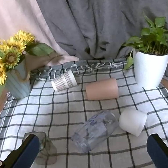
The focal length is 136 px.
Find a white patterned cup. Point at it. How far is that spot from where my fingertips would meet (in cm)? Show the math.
Where the fingertips would meet: at (93, 134), depth ≈ 12.9 cm
White patterned cup: at (64, 80), depth ≈ 51.8 cm
Forward = object depth - fingertip depth = 51.8 - 12.9 = 38.9 cm
Right of the fingertips ≈ -11.0 cm
Down from the fingertips ≈ -10.0 cm
Straight-line distance = √(forward² + right² + down²) = √(38.9² + (-11.0)² + (-10.0)²) = 41.6 cm
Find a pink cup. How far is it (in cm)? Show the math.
Pixel: (102, 88)
Edges: (86, 93), (117, 87)
Size in pixels = √((117 - 86)² + (93 - 87)²) = 32 px
True size ≈ 10.7 cm
Depth = focal length · true size / size in pixels = 136 · 10.7 / 32 = 45.5 cm
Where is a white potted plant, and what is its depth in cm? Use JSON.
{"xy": [150, 68], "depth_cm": 43.5}
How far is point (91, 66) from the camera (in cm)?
61.8
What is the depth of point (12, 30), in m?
0.487
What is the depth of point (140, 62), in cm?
44.1
